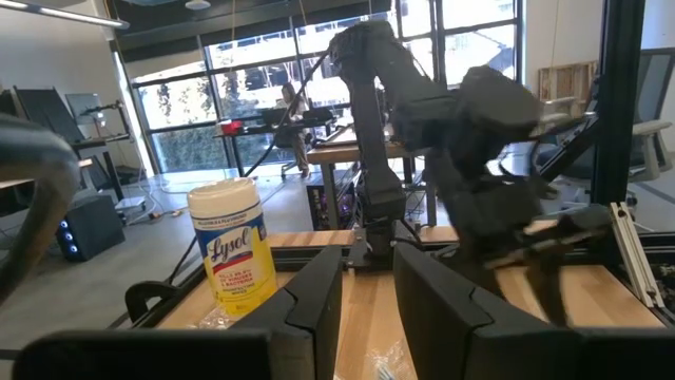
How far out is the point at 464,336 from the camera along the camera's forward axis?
6.0 cm

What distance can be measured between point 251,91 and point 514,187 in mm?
4952

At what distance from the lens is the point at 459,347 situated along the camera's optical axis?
0.204ft

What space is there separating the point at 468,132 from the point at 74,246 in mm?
3735

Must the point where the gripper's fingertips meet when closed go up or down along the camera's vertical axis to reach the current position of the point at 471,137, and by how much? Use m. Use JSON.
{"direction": "up", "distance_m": 0.068}

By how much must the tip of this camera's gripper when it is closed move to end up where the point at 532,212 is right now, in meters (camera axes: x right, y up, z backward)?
(0.141, 0.004, -0.158)

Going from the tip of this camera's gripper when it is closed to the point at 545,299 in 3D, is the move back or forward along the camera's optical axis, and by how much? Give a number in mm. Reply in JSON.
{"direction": "forward", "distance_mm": 181}

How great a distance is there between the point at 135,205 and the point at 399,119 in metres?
4.50

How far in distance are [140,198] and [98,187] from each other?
0.48 meters

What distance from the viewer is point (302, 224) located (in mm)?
3029

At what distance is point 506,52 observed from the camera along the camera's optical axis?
4080 millimetres

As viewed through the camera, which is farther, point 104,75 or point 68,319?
point 104,75

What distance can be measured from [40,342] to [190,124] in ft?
18.66

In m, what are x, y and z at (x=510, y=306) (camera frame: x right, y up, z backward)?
(0.033, -0.022, -0.066)

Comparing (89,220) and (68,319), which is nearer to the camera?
(68,319)

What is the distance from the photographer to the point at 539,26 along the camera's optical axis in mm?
3802

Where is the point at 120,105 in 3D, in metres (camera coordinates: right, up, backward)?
(-2.545, 1.025, -3.935)

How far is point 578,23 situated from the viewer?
3675 mm

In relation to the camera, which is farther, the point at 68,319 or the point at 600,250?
the point at 68,319

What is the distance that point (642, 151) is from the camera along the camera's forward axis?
1.96 m

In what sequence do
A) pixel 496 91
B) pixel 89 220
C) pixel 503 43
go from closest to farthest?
pixel 496 91 → pixel 89 220 → pixel 503 43

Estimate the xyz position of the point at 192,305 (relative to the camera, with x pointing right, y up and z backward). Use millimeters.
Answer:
(-265, -202, -612)

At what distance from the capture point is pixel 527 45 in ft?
12.82

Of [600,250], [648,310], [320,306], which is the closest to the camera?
[320,306]

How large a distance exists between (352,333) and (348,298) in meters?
0.09

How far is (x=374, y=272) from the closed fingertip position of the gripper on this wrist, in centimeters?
54.4

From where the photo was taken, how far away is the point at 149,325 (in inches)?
22.14
